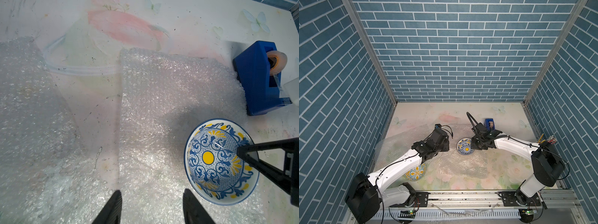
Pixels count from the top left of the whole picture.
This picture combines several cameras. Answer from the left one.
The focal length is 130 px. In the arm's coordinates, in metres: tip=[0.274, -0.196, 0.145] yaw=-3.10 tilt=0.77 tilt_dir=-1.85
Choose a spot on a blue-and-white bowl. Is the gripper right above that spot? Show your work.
Blue-and-white bowl: pixel (219, 160)
Where the gripper would land: (131, 169)
Offset right in the image ≈ 0.157 m
Offset up in the image ≈ 0.011 m
Image right, in the arm's axes = (cos(yaw), sin(yaw)) = (cos(-3.10), sin(-3.10)) = (-0.999, -0.042)
Image up, in the arm's axes = (-sin(yaw), cos(yaw)) = (0.042, -0.999)
Move = offset right * image right + offset up * image up = 0.157 * (-0.999, -0.042) + 0.011 * (0.042, -0.999) = (-0.156, -0.018) m
New position = tip + move = (0.274, -0.196) + (-0.156, -0.018) = (0.118, -0.214) m
Length of the move = sqrt((-0.156)^2 + (-0.018)^2) = 0.157 m
Lined up (within 0.02 m)? 0.157 >= 0.02, so no
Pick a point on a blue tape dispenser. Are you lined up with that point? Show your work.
Blue tape dispenser: pixel (258, 77)
Where the gripper would land: (131, 169)
Offset right in the image ≈ 0.276 m
Offset up in the image ≈ 0.181 m
Image right, in the arm's axes = (cos(yaw), sin(yaw)) = (cos(-3.10), sin(-3.10)) = (-0.999, -0.042)
Image up, in the arm's axes = (-sin(yaw), cos(yaw)) = (0.042, -0.999)
Move = offset right * image right + offset up * image up = 0.276 * (-0.999, -0.042) + 0.181 * (0.042, -0.999) = (-0.268, -0.192) m
New position = tip + move = (0.274, -0.196) + (-0.268, -0.192) = (0.006, -0.388) m
Length of the move = sqrt((-0.268)^2 + (-0.192)^2) = 0.330 m
Lined up (within 0.02 m)? 0.330 >= 0.02, so no
